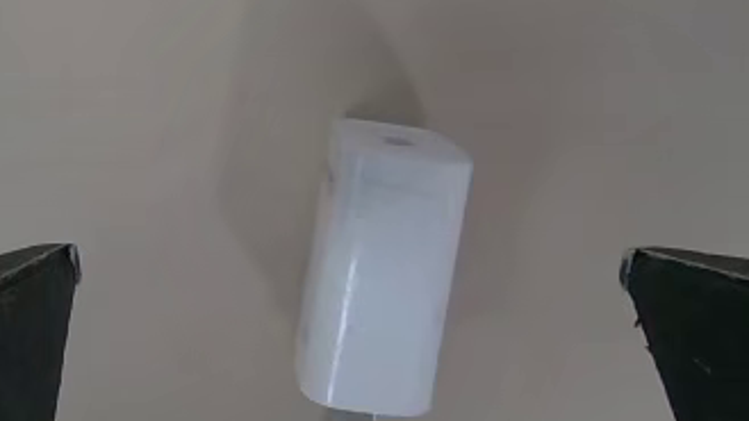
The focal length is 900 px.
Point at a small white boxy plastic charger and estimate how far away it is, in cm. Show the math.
Location: (394, 187)
Opposite edges: (308, 279), (447, 303)
Apparent span = sqrt((447 - 308)^2 + (303 - 279)^2) = 141 px
True span ≈ 2.6 cm
Depth = focal length * true span / apparent span = 900 * 2.6 / 141 = 16.6 cm
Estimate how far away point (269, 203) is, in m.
0.18
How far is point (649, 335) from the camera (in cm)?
9.9
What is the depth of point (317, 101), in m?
0.18
